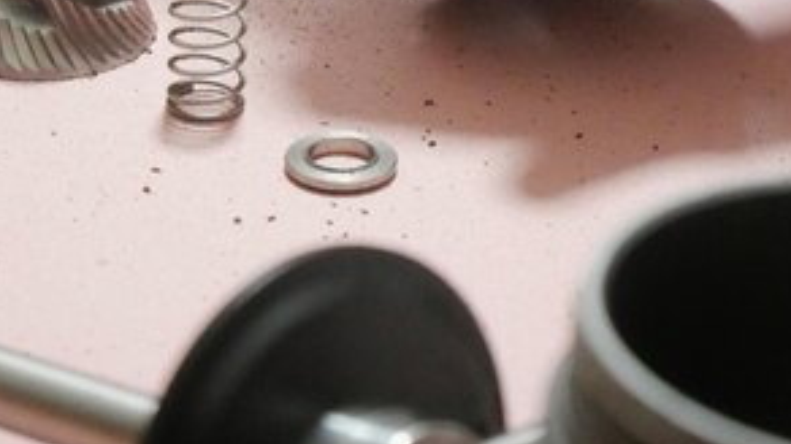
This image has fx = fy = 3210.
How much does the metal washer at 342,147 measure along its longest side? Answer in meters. 0.014 m
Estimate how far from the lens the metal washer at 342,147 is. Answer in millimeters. 412 mm
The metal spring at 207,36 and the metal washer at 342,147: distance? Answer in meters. 0.038 m
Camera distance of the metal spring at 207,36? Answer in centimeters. 44.2 cm
